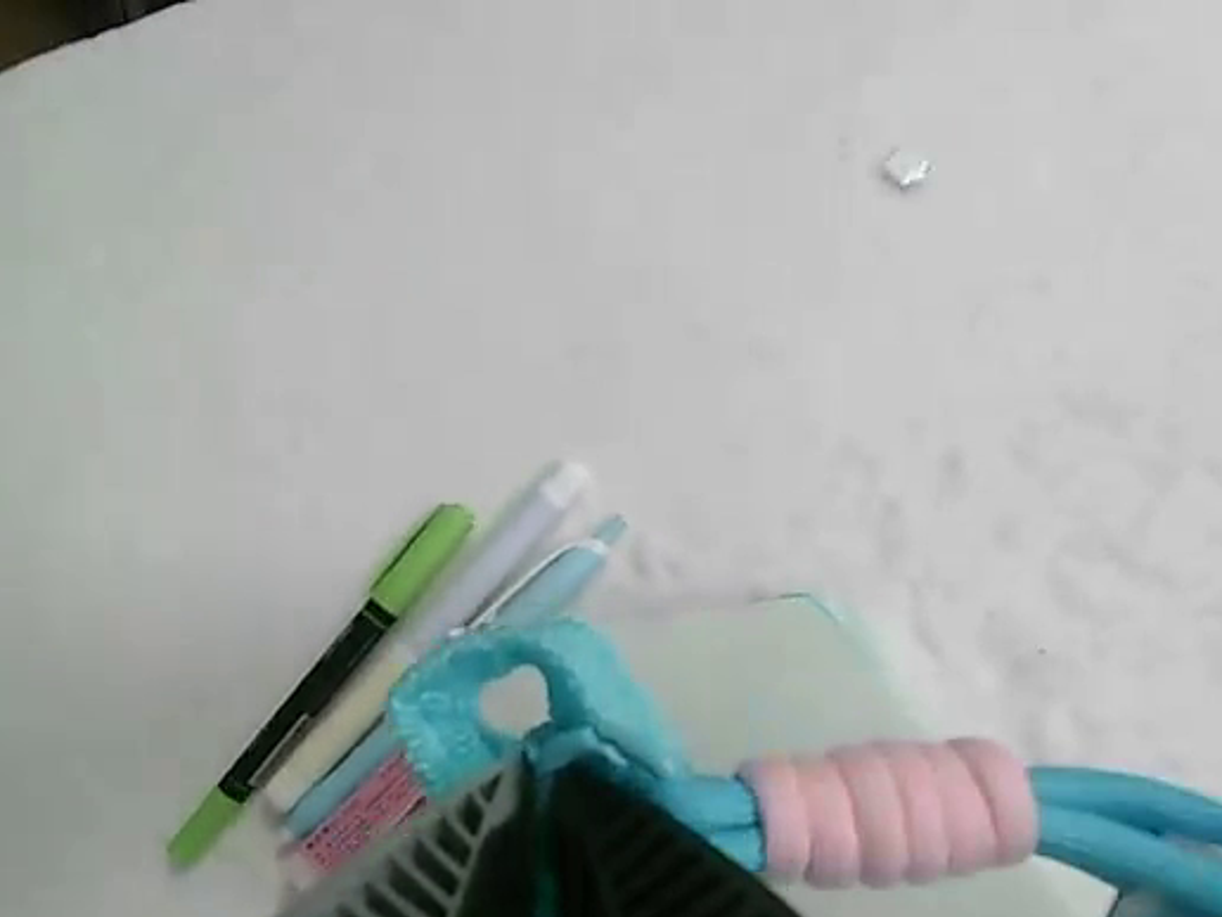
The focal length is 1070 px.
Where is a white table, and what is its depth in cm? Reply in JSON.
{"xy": [197, 285], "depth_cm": 35.2}
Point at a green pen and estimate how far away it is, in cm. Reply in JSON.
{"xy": [323, 676], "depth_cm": 31.6}
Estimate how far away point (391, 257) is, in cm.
34.4
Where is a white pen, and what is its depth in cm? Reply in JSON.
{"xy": [515, 543], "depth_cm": 31.9}
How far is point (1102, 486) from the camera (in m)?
0.30
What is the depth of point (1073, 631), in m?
0.30
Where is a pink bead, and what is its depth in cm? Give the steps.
Pixel: (894, 806)
Endpoints: (762, 827), (1031, 797)
Span in pixels = √((1031 − 762)² + (827 − 797)²) = 271 px
Physical span ≈ 3.1 cm
Distance from the camera = focal length × physical span ÷ span in pixels = 1070 × 3.1 ÷ 271 = 12.2 cm
